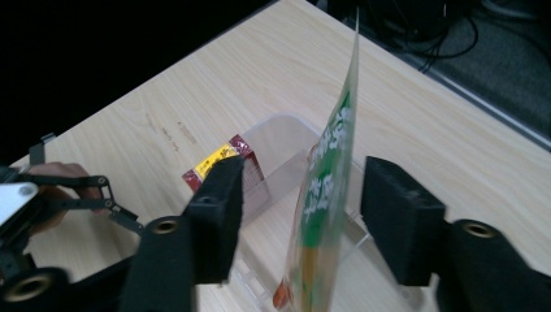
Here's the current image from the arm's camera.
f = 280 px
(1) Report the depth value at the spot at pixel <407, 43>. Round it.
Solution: 135 cm
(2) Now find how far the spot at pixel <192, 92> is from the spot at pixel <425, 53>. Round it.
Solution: 125 cm
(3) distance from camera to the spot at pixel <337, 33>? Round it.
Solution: 47 cm
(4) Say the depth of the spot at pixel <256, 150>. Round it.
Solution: 31 cm
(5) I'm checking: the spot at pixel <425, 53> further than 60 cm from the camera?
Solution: yes
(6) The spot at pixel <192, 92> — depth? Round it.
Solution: 45 cm
